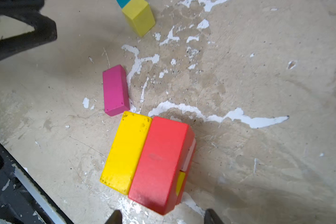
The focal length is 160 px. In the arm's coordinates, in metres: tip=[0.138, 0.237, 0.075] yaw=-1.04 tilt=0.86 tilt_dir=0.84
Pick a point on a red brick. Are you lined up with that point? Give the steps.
Red brick: at (161, 159)
Where the gripper would land, going straight down: (164, 217)
Offset right in the image ≈ 0.000 m
Offset up in the image ≈ 0.034 m
Image right, in the arm's axes = (cos(yaw), sin(yaw)) = (cos(-1.04), sin(-1.04)) = (0.506, -0.862)
Image up, in the arm's axes = (-sin(yaw), cos(yaw)) = (0.862, 0.506)
Move = offset right × image right + offset up × image up = 0.000 × (0.506, -0.862) + 0.034 × (0.862, 0.506) = (0.029, 0.017) m
Goal = tip + move = (0.138, 0.237) + (0.029, 0.017) = (0.167, 0.254) m
Distance to move = √(0.029² + 0.017²) = 0.034 m
Lined up (within 0.02 m)? 0.034 ≥ 0.02, so no
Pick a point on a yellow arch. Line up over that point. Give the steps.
Yellow arch: at (127, 149)
Where the gripper would land, going straight down: (164, 217)
Offset right in the image ≈ -0.027 m
Offset up in the image ≈ 0.043 m
Image right, in the arm's axes = (cos(yaw), sin(yaw)) = (cos(-1.04), sin(-1.04)) = (0.506, -0.862)
Image up, in the arm's axes = (-sin(yaw), cos(yaw)) = (0.862, 0.506)
Move = offset right × image right + offset up × image up = -0.027 × (0.506, -0.862) + 0.043 × (0.862, 0.506) = (0.023, 0.045) m
Goal = tip + move = (0.138, 0.237) + (0.023, 0.045) = (0.161, 0.282) m
Distance to move = √(0.023² + 0.045²) = 0.051 m
Already lined up (within 0.02 m)? 0.051 ≥ 0.02, so no
